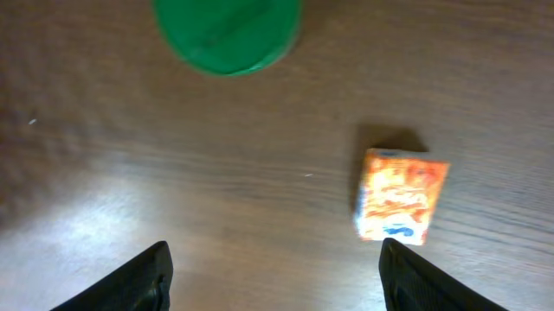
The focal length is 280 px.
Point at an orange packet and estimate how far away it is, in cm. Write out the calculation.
Pixel: (402, 178)
Edge pixels: (359, 190), (435, 204)
Size in pixels = sqrt((435 - 359)**2 + (204 - 190)**2) = 77 px
Actual size ~ 5.6 cm
Depth = focal length * actual size / size in pixels = 280 * 5.6 / 77 = 20.4 cm
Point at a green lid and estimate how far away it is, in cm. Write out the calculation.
Pixel: (231, 34)
Edge pixels: (167, 37), (294, 37)
Size in pixels = 294 - 167 = 127 px
Actual size ~ 5.9 cm
Depth = focal length * actual size / size in pixels = 280 * 5.9 / 127 = 13.0 cm
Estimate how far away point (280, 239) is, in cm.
26.4
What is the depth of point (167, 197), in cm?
25.9
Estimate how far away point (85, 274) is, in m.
0.304
